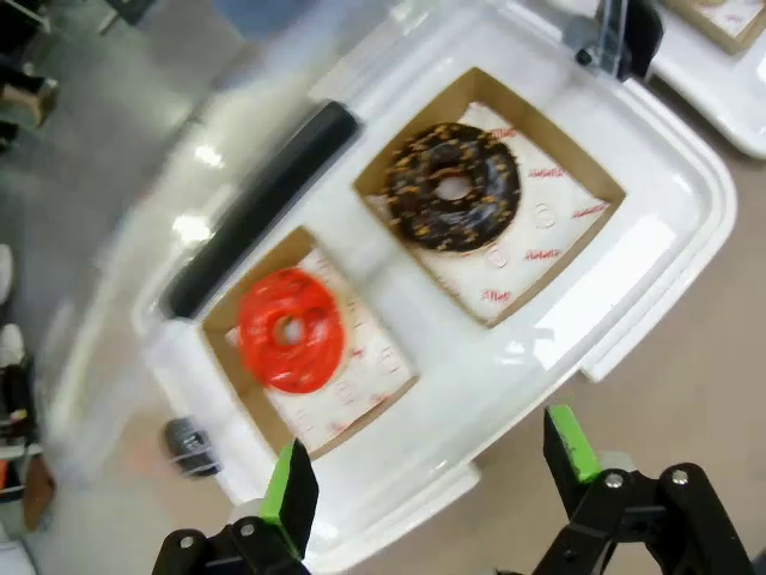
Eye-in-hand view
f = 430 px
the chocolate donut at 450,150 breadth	9.0cm
